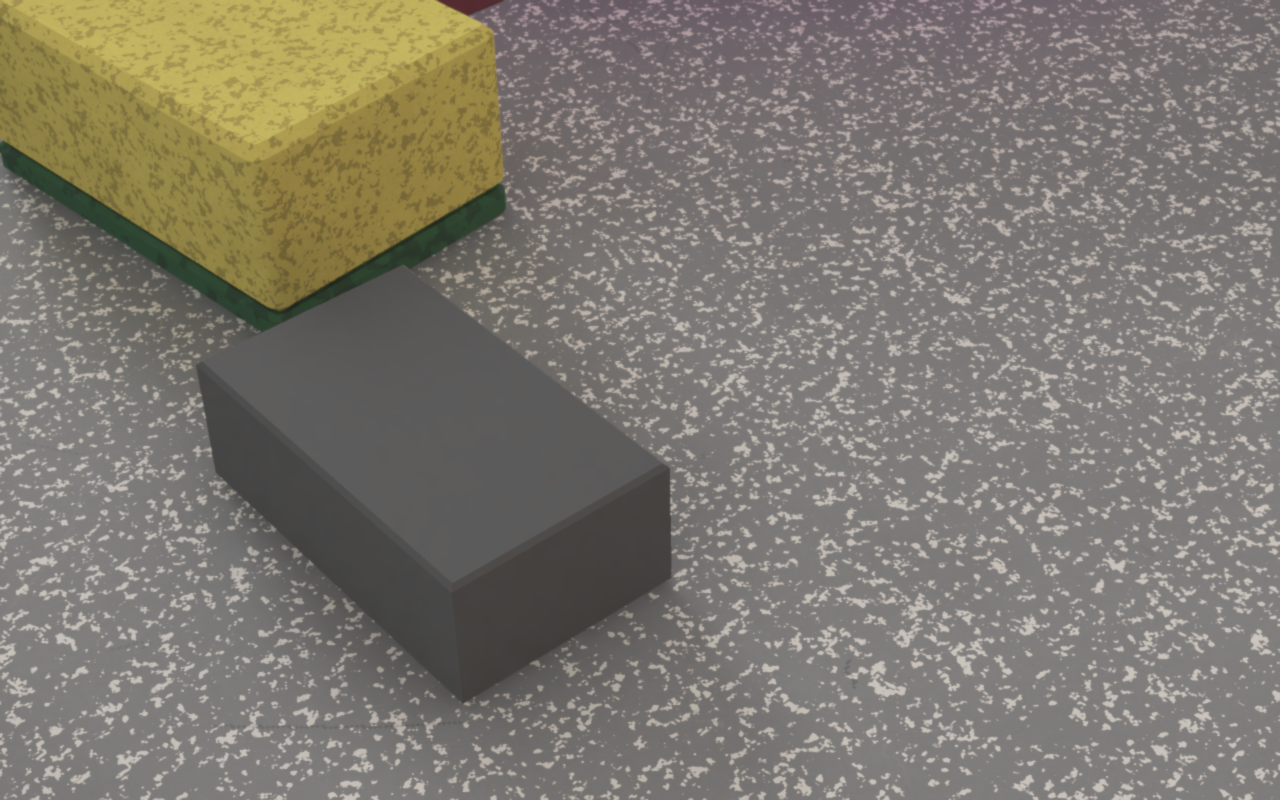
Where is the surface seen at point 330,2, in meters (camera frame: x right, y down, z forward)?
(-0.056, -0.071, 0.410)

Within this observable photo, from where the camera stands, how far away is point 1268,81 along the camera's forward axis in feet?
1.50

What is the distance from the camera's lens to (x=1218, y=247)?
16.35 inches

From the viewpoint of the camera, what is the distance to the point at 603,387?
0.39 metres

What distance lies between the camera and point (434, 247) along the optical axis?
0.42 m

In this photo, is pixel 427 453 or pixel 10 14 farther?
pixel 10 14

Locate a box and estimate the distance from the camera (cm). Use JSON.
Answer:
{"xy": [438, 478], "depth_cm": 33.4}

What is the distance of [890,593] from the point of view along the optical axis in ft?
1.14

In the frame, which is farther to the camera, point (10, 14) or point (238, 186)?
point (10, 14)

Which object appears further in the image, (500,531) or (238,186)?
(238,186)

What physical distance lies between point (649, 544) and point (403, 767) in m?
0.05

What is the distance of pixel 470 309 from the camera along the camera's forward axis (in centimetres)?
40.6

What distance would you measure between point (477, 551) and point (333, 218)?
93 mm

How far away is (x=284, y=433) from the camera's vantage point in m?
0.34

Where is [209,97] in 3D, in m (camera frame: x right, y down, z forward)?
(-0.073, -0.051, 0.386)

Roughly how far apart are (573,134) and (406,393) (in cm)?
11.4

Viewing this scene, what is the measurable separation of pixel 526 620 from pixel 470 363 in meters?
0.05

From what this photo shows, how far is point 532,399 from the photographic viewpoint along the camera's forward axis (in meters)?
0.35
